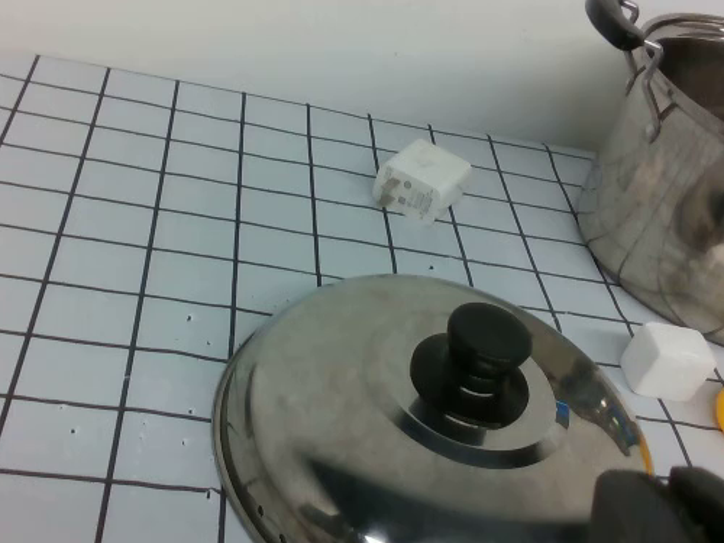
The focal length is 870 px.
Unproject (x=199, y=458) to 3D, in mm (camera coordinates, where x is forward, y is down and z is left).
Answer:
(377, 82, 71)

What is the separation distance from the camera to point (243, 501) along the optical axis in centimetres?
35.5

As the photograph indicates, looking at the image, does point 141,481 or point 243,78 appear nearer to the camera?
point 141,481

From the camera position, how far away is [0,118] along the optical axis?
21.84 inches

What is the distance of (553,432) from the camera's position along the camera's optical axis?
0.383 metres

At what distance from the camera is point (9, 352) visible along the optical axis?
397mm

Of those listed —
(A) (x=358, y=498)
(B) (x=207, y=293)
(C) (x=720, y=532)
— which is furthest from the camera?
(B) (x=207, y=293)

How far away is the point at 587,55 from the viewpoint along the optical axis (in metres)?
0.692

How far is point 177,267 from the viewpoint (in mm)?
480

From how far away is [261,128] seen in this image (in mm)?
632

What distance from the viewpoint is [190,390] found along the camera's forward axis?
408mm

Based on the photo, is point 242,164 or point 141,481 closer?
point 141,481

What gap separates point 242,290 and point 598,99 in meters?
0.378

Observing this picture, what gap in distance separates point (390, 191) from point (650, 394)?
8.26 inches

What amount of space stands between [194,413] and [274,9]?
0.348m

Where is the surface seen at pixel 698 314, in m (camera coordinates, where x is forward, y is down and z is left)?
(0.549, 0.027, -0.205)

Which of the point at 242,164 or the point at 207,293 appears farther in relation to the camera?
the point at 242,164

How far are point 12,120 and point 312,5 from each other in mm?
225

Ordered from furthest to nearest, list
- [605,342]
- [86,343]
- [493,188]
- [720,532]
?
1. [493,188]
2. [605,342]
3. [86,343]
4. [720,532]

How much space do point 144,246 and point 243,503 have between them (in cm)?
18.7

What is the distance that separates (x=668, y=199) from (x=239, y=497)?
0.320 meters

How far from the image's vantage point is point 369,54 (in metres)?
0.666

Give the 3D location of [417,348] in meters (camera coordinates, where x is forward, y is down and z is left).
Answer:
(0.397, 0.035, -0.025)
